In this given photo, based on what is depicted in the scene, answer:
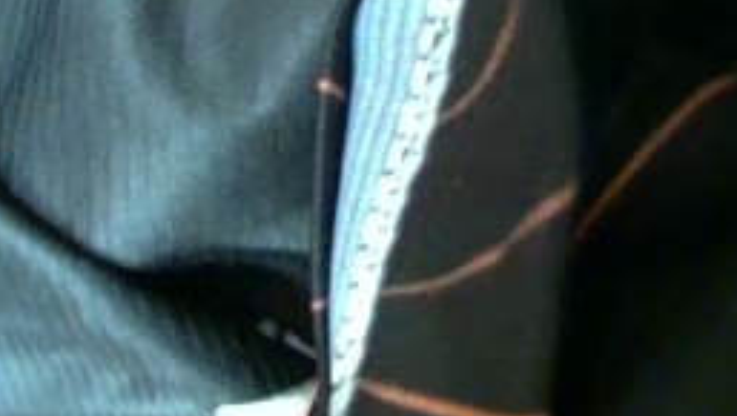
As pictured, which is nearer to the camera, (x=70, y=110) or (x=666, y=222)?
(x=666, y=222)

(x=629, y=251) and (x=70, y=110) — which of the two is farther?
(x=70, y=110)

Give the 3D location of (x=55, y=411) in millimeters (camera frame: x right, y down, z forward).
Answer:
(-48, 31, 151)

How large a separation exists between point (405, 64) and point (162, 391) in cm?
8.6

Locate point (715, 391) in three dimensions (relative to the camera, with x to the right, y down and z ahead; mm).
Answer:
(29, 15, 79)

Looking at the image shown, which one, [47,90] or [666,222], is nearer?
[666,222]

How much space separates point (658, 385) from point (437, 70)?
3.3cm

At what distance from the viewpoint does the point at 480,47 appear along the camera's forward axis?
0.234ft

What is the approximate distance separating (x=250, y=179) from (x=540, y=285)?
0.064m

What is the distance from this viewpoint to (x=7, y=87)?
13.0cm

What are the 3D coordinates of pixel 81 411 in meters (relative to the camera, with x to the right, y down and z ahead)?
(-0.044, 0.031, 0.150)

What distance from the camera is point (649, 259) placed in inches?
3.41

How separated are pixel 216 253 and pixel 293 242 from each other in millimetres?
12

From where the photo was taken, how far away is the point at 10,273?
13.9cm

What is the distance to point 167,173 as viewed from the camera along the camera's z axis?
0.129m

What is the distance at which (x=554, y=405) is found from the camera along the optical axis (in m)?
0.076

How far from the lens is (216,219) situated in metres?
0.132

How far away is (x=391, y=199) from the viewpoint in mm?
74

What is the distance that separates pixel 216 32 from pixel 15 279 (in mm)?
48

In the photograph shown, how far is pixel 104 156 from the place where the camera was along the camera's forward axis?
13.0 centimetres

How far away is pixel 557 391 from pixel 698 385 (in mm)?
12
